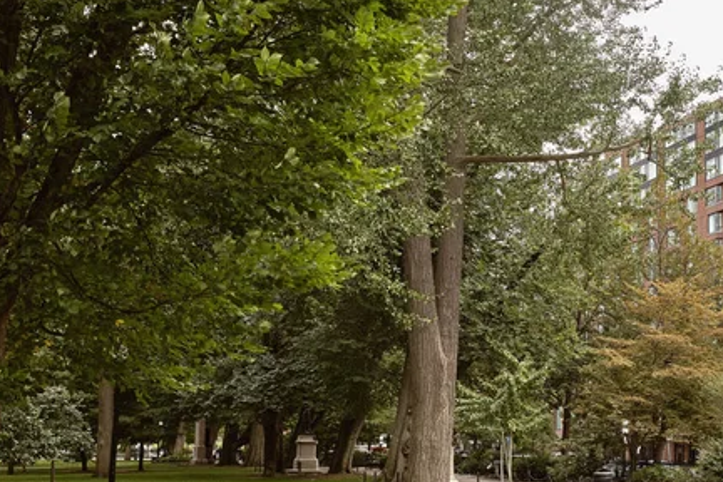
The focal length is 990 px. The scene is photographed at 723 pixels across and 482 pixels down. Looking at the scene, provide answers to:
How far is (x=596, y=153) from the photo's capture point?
1796 cm

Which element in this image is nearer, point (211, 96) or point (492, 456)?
point (211, 96)

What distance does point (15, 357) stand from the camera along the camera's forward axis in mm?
10192

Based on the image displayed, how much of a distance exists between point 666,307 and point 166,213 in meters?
38.7

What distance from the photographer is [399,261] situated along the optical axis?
27.4 m

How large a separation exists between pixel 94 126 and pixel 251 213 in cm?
156

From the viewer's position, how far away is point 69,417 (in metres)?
36.1

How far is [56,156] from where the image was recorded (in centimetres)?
877

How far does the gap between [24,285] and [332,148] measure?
2884 millimetres

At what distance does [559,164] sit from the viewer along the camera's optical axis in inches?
779

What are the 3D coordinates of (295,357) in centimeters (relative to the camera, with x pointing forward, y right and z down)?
(4114, -272, 479)

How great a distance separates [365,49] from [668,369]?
37362mm

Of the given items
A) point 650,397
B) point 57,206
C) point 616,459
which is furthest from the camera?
point 616,459

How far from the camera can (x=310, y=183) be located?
847 cm

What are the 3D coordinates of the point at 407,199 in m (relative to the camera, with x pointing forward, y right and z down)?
(18.09, 0.84, -0.75)

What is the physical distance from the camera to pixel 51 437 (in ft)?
109

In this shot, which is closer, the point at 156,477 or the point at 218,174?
the point at 218,174

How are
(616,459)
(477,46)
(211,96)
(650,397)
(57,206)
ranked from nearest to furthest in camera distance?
(211,96), (57,206), (477,46), (650,397), (616,459)

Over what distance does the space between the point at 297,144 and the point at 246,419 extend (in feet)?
125

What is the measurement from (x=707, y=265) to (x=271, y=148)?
51359 mm

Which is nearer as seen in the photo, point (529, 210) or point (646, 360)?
point (529, 210)

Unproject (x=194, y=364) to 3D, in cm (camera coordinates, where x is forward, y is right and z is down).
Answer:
(1075, -178, 132)

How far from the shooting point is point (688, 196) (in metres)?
20.5
